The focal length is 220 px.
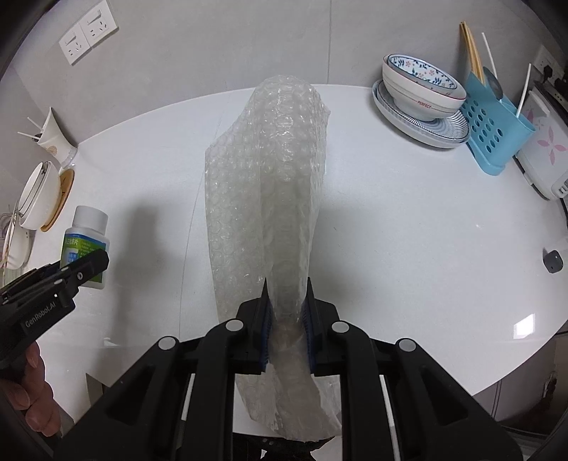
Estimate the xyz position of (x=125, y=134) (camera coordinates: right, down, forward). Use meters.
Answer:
(-0.374, -0.223, 0.361)

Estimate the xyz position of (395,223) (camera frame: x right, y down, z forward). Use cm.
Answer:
(12.7, -1.0, 23.9)

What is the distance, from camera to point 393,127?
0.305m

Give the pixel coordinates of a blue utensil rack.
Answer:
(497, 124)

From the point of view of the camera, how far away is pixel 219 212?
0.449 ft

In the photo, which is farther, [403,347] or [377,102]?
[377,102]

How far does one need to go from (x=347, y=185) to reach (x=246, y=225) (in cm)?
17.1

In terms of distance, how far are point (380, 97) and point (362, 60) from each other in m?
0.105

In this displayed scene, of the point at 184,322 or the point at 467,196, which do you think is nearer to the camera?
the point at 184,322

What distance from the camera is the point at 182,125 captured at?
0.340 metres

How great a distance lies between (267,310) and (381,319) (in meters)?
0.162

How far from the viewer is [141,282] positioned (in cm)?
22.8

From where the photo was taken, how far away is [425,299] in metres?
0.202

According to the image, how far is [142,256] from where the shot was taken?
0.242 metres

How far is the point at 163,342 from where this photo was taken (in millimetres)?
61

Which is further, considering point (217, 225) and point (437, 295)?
point (437, 295)

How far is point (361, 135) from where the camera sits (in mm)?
297

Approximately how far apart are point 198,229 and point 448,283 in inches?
12.25
